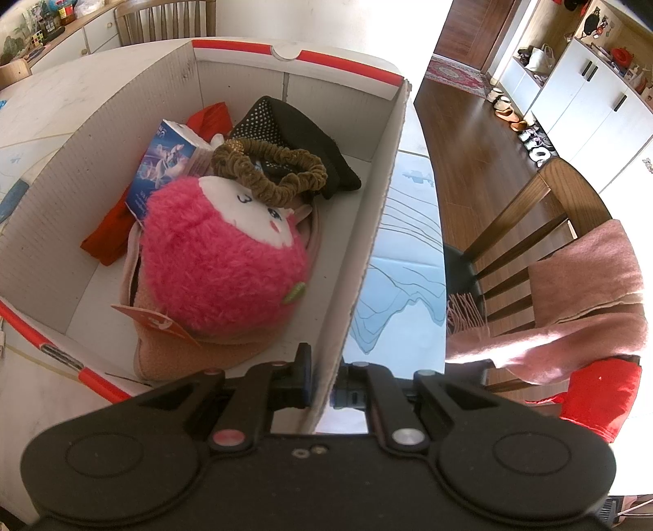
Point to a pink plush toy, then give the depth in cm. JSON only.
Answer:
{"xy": [220, 266], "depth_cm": 14.1}

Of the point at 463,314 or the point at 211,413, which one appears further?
the point at 463,314

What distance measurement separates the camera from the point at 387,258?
0.25 metres

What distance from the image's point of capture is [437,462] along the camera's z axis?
4.9 centimetres

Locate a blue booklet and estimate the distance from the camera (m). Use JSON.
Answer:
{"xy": [163, 163], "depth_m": 0.191}

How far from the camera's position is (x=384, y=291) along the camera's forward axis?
0.24 meters

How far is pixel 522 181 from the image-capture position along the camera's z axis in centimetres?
149.6

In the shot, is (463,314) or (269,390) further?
(463,314)

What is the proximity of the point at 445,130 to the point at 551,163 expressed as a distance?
1380 millimetres

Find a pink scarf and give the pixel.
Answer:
(592,294)

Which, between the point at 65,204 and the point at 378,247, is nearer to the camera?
the point at 65,204

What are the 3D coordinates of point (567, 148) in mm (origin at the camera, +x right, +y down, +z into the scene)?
(1598, -891, 1350)

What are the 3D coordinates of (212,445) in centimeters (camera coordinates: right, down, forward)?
(-2.2, 3.2, 5.4)

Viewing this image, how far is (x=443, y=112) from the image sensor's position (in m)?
1.65

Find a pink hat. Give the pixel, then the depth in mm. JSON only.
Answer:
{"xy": [196, 360], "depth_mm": 181}

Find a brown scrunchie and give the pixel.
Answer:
(269, 172)

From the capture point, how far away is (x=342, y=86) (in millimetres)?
246

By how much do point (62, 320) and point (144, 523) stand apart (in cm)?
23.8

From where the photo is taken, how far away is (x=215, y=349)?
0.613 feet

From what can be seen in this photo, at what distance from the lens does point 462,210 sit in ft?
4.24

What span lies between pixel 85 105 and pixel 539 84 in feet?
8.58

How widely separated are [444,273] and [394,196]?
0.09 m
